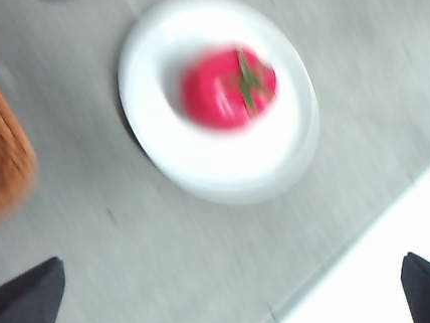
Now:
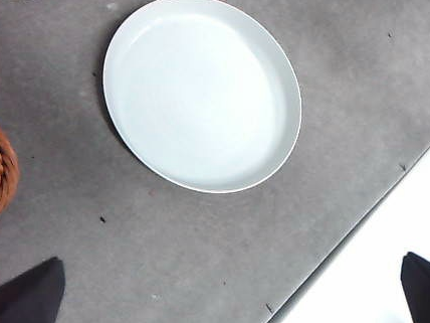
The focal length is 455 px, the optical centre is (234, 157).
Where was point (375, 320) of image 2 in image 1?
out of view
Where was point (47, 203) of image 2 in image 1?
[58, 197]
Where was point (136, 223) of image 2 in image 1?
[144, 222]
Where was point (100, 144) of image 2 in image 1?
[114, 141]
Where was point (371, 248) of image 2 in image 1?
[376, 260]
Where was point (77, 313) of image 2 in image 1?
[82, 309]
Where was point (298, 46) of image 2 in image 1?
[314, 54]
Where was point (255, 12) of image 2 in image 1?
[273, 18]
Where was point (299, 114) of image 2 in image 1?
[312, 122]
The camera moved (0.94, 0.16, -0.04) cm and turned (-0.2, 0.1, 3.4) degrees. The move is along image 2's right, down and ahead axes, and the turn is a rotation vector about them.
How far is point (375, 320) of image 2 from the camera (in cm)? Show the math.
Same point in image 1: out of view, so can't triangulate
Depth by eye ~ 43.3 cm
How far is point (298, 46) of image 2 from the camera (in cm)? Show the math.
Same point in image 1: (314, 54)
Lens distortion: small
Corrected for the turn = (314, 54) rotated by (0.2, -0.1, -3.4) degrees = (307, 48)
Disparity in x = 307 - 298 = 9 px, too small to triangulate
Depth by eye ~ 48.7 cm
